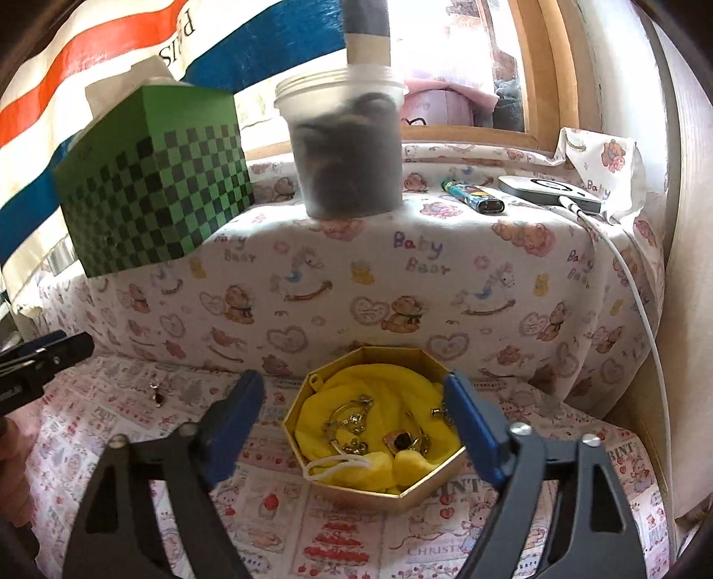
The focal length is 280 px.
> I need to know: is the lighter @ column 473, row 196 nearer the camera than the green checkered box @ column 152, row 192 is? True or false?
false
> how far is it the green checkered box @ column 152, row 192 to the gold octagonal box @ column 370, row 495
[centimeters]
Approximately 22.5 centimeters.
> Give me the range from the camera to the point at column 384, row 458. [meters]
Somewhere near 0.129 meters.
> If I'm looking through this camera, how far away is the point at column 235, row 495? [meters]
The depth is 0.145 meters.
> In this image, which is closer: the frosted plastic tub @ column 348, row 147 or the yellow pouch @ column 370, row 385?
Pretty sure it's the frosted plastic tub.
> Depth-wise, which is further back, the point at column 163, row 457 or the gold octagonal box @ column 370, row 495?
The farther one is the gold octagonal box @ column 370, row 495.
